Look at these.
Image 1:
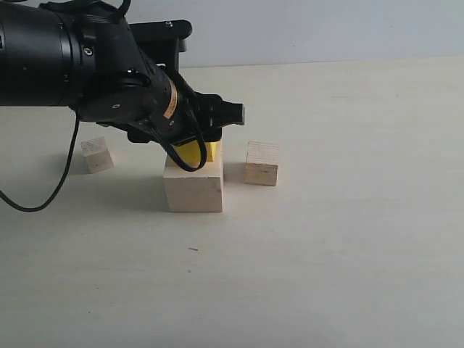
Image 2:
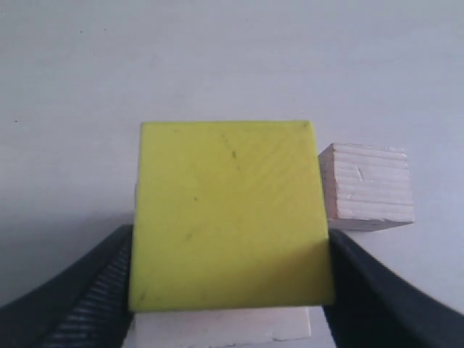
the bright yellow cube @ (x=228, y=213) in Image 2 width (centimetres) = 5.3
